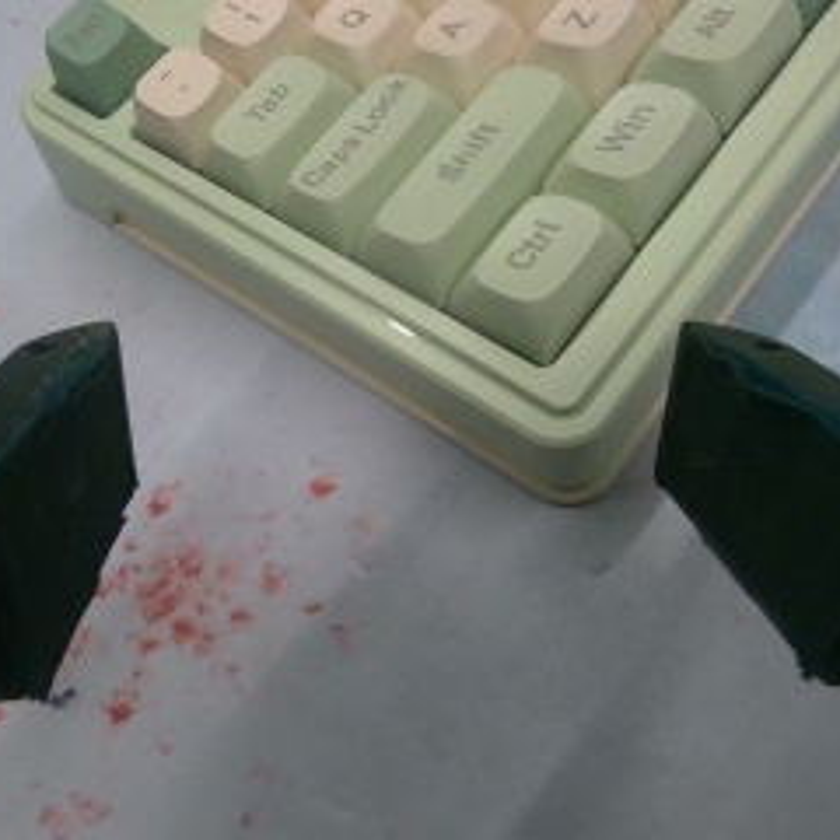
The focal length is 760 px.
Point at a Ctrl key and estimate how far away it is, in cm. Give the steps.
Pixel: (540, 278)
Endpoints: (492, 338), (595, 210)
Size in pixels = sqrt((595 - 492)^2 + (338 - 210)^2) = 164 px
Physical size: about 2.3 cm
Depth = focal length * physical size / size in pixels = 760 * 2.3 / 164 = 10.7 cm
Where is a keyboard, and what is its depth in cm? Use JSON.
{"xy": [484, 183], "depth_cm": 11.3}
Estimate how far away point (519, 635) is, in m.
0.113
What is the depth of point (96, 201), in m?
0.170
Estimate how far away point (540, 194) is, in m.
0.118
